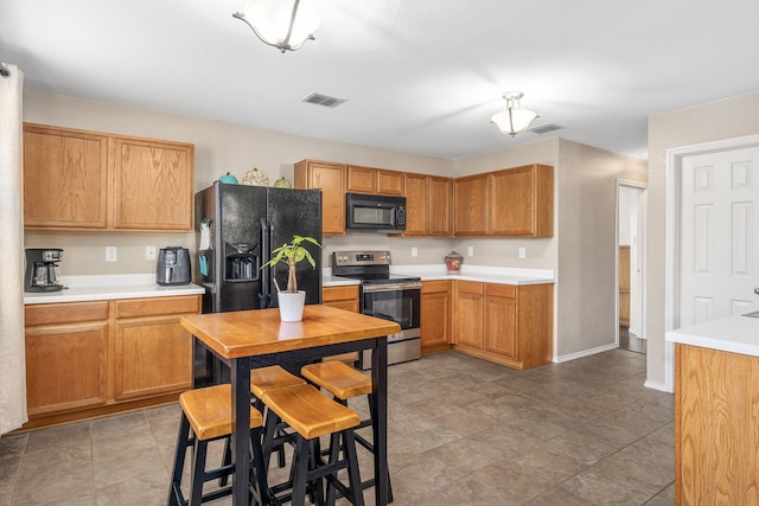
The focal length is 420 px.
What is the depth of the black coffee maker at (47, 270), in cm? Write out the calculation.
Edge pixels: (44, 247), (44, 292)
Actual size ~ 32.0 cm
Apparent size = 292 - 247 = 45 px
Distance = focal length * actual size / apparent size = 420 * 32.0 / 45 = 298.7 cm
